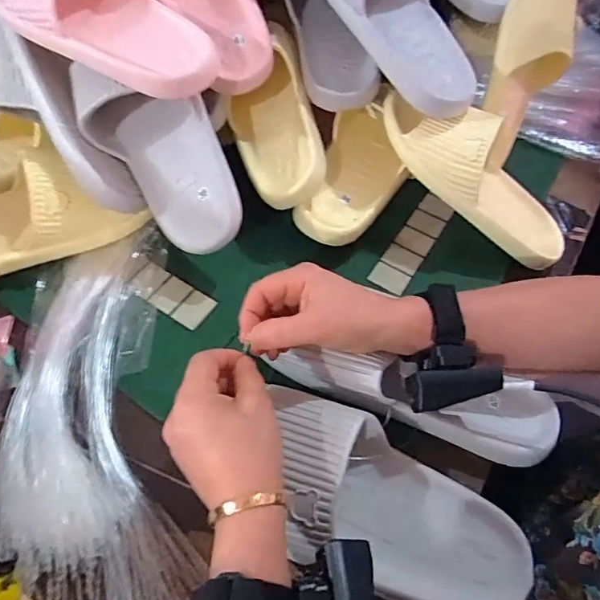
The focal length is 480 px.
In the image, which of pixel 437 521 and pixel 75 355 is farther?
pixel 75 355

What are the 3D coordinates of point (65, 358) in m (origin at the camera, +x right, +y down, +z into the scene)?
(-0.205, 0.051, 0.426)

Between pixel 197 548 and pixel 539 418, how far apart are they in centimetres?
30.3

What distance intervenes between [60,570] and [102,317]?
0.20 meters

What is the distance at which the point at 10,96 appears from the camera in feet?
1.52

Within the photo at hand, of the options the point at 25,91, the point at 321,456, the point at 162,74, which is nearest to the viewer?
the point at 321,456

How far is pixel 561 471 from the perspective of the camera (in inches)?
17.18

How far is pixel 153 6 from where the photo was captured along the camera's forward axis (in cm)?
42.5

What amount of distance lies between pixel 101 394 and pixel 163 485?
0.312 ft

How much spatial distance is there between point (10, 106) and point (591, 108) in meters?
0.68

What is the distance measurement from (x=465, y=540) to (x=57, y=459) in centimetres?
32.6

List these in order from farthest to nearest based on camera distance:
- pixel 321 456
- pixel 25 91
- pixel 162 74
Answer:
pixel 25 91 > pixel 162 74 > pixel 321 456

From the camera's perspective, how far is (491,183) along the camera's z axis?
521mm

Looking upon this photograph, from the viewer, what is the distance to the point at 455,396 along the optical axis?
36.2 centimetres

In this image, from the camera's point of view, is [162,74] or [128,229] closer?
[162,74]

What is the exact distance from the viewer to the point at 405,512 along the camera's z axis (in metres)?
0.38

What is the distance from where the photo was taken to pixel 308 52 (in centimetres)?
54.5

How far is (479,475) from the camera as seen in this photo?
0.41 m

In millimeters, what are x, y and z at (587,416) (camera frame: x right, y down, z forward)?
(279, 112, 460)

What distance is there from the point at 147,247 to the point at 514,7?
0.45 meters

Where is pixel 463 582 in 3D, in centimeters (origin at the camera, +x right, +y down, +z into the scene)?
(12.0, 20.6, 35.3)

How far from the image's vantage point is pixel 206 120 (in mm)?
452

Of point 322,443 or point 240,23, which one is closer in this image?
point 322,443
